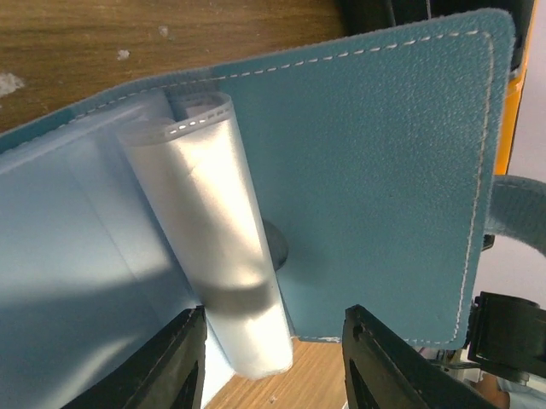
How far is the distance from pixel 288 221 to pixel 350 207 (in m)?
0.018

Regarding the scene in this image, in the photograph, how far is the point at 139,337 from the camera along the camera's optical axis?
0.275 ft

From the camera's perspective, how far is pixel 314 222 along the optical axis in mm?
91

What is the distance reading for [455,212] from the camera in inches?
3.03

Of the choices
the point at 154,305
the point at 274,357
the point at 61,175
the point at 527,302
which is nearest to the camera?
the point at 61,175

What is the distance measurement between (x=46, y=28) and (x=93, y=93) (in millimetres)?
15

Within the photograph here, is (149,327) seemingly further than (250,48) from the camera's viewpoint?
No

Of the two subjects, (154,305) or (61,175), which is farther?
(154,305)

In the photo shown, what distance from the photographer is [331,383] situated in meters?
0.249

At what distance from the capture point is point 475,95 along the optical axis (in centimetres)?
6.2

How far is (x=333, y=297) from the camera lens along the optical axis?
0.107m

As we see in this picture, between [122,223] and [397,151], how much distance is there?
2.46 inches

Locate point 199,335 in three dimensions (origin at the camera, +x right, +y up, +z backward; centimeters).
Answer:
(-2.0, -3.5, -9.2)

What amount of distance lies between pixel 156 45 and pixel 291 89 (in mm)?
46

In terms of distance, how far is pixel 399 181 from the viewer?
0.077 m

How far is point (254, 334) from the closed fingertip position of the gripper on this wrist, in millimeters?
8

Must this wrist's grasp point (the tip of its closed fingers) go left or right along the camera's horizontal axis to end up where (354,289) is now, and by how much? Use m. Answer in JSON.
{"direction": "right", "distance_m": 0.024}

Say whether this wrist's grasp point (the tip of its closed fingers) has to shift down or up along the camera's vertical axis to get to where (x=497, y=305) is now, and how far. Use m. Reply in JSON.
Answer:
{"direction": "down", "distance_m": 0.076}

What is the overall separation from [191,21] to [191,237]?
0.067 m

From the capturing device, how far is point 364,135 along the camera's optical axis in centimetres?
7.3

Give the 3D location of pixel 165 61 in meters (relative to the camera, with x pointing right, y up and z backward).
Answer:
(-0.030, 0.042, -0.095)

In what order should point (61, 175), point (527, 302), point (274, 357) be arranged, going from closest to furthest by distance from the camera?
point (61, 175), point (274, 357), point (527, 302)

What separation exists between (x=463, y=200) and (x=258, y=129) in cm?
5.0

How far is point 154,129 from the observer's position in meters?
0.065

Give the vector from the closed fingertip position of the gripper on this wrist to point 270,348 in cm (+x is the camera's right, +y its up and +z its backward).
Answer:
(-0.1, -1.0, -1.1)

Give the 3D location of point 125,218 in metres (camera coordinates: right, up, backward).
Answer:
(-0.033, -0.002, -0.074)
